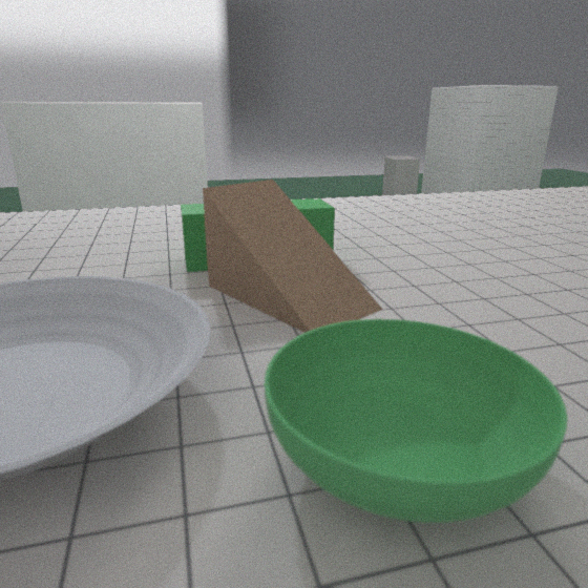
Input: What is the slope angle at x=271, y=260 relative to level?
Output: 33°.
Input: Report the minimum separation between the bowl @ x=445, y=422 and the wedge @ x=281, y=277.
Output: 2.0 in.
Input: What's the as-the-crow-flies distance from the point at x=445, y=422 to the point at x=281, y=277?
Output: 4.6 in.
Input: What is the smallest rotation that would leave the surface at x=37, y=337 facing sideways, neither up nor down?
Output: 62°.
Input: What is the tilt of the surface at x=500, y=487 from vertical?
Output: 2°.
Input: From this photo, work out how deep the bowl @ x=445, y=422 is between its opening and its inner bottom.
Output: 1.0 in.
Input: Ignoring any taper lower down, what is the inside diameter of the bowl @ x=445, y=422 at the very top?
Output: 3.2 in.
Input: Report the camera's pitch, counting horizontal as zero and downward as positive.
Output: 22°.
